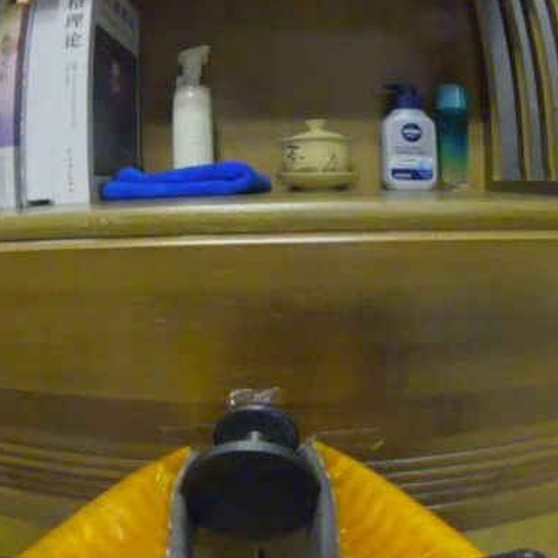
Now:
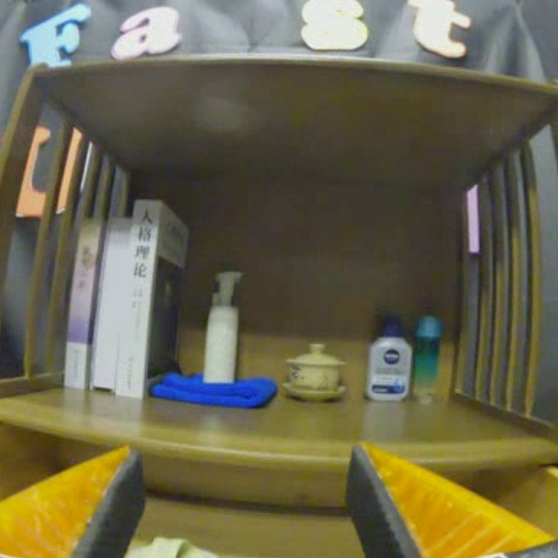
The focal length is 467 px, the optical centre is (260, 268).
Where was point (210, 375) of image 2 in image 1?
[180, 167]
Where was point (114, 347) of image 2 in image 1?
[49, 145]
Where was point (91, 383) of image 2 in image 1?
[24, 197]
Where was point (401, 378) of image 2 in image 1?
[426, 159]
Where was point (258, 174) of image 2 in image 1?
out of view
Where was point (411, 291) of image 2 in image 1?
[421, 65]
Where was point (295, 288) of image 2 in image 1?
[278, 66]
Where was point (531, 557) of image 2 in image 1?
on the gripper
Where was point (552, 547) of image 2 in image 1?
on the gripper
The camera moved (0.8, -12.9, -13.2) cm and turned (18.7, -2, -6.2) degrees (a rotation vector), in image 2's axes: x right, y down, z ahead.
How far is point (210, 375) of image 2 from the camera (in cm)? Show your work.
Same point in image 1: (180, 167)
Lens distortion: too large to triangulate
Depth ≈ 63.4 cm
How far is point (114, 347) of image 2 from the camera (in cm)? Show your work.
Same point in image 1: (49, 145)
Lens distortion: too large to triangulate
Depth ≈ 53.7 cm
